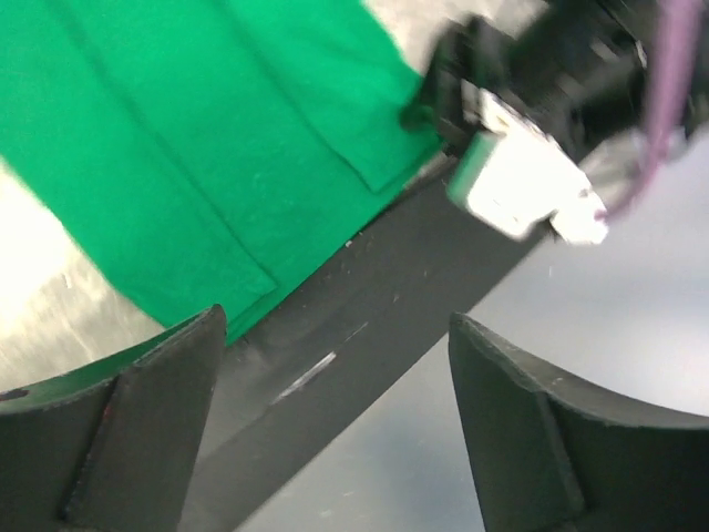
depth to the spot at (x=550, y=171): 203 mm
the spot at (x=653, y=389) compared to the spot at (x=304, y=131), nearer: the spot at (x=304, y=131)
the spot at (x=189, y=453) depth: 120 mm
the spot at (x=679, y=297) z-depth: 513 mm
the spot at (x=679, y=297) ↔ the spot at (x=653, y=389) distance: 116 mm
